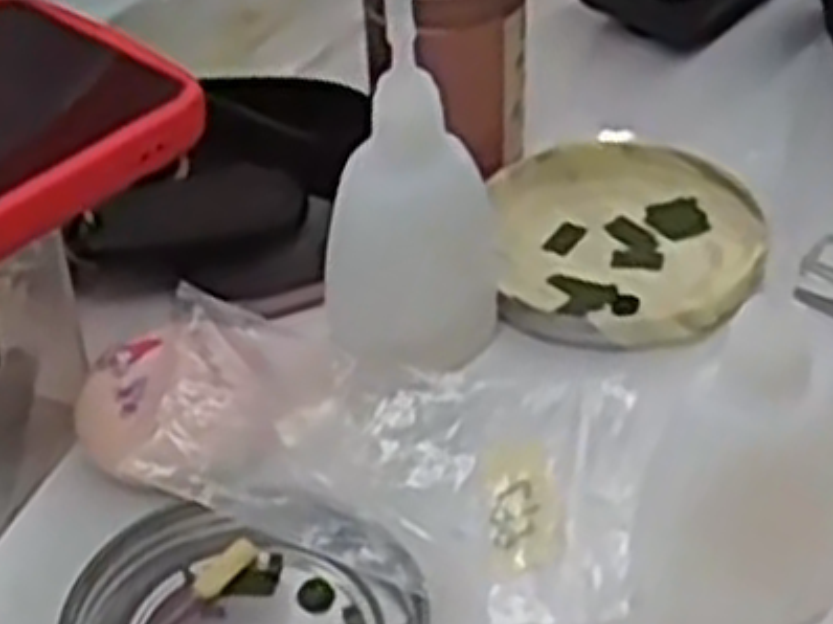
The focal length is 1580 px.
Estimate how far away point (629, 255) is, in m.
0.427
